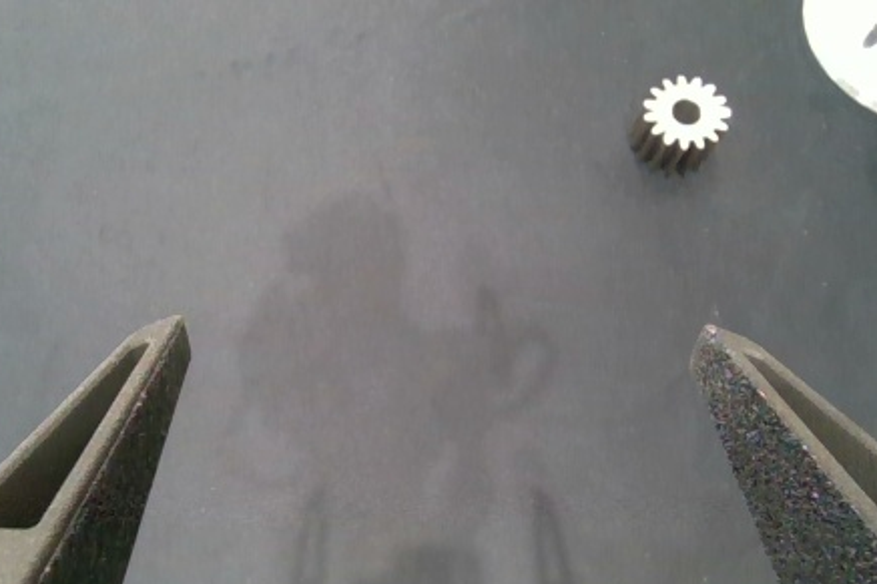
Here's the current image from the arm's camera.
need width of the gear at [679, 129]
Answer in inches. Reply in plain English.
Looks like 1.6 inches.
